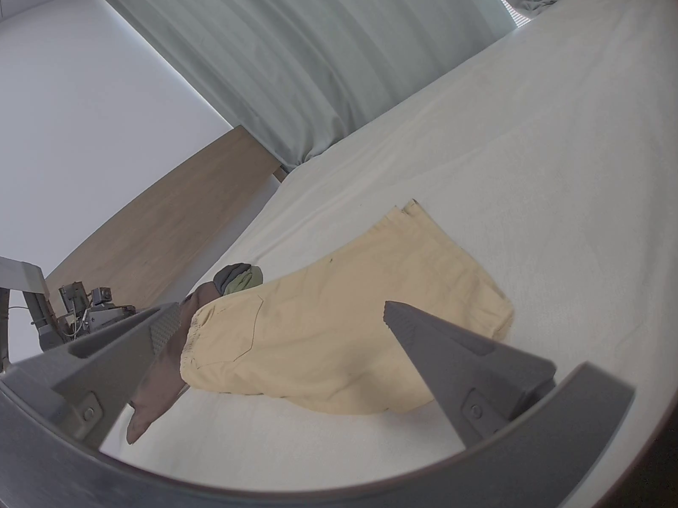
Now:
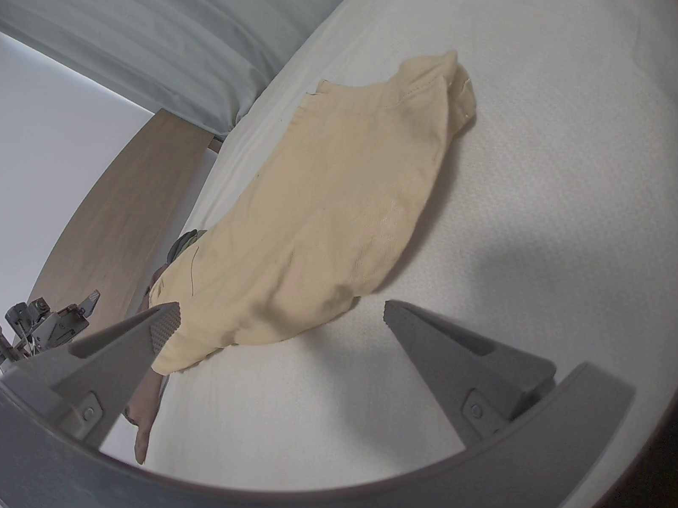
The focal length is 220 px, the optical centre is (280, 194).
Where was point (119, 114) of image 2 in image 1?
[199, 119]
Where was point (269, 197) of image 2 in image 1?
[340, 294]
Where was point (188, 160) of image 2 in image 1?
[252, 181]
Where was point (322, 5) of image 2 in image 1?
[418, 76]
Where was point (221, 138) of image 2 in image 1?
[287, 169]
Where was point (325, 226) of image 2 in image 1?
[387, 366]
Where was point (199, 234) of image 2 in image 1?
[255, 273]
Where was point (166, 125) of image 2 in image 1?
[240, 142]
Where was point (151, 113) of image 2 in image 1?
[230, 126]
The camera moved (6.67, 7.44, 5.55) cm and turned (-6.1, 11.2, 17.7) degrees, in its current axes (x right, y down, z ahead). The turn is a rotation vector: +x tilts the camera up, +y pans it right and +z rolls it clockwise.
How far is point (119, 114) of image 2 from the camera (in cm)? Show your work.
In image 1: (199, 119)
Lens distortion: too large to triangulate
Depth ~ 112.1 cm
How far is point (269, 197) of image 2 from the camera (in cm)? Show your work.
In image 1: (340, 294)
Lens distortion: too large to triangulate
Depth ~ 23.3 cm
